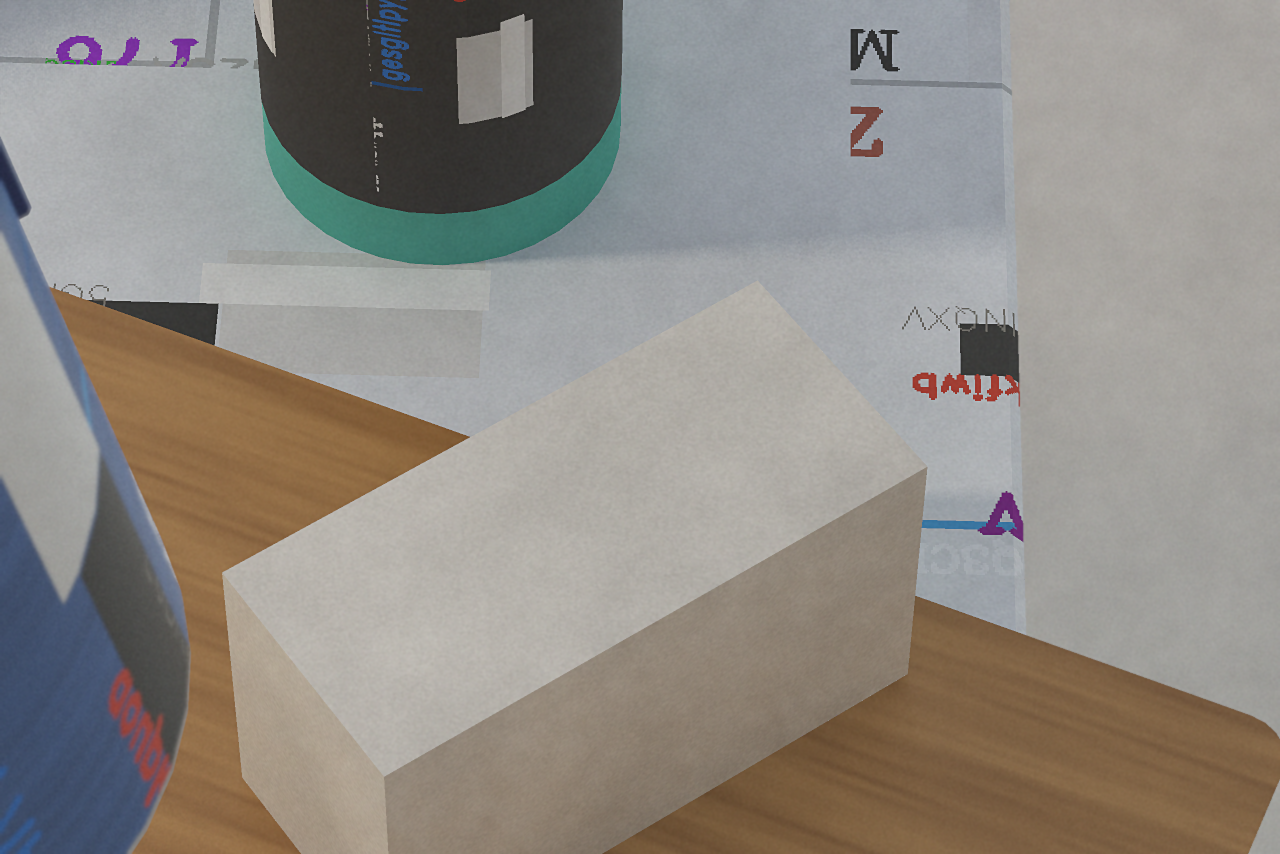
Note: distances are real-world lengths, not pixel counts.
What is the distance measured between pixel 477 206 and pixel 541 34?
0.043 metres

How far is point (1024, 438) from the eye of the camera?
1884 mm

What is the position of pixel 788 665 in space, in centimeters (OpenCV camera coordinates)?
(2.5, 4.0, 83.0)

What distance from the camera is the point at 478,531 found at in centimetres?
80.2

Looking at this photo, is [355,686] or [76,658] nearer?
[76,658]

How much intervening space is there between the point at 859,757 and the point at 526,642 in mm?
85

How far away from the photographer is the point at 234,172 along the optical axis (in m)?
0.927

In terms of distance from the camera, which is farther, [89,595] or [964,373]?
[964,373]

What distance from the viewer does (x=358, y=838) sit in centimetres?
80.1

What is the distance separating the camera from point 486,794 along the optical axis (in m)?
0.797

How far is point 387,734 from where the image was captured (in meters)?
0.778

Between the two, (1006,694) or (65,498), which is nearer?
(65,498)

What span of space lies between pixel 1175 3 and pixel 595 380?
123.1 cm

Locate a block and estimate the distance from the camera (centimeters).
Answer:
(584,604), 79.3 centimeters

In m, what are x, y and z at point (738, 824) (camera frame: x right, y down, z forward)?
(0.017, 0.068, 0.840)

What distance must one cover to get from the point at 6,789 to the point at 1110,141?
156.7 cm

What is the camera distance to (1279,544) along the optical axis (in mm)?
1855

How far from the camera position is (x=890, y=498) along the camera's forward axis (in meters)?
0.811
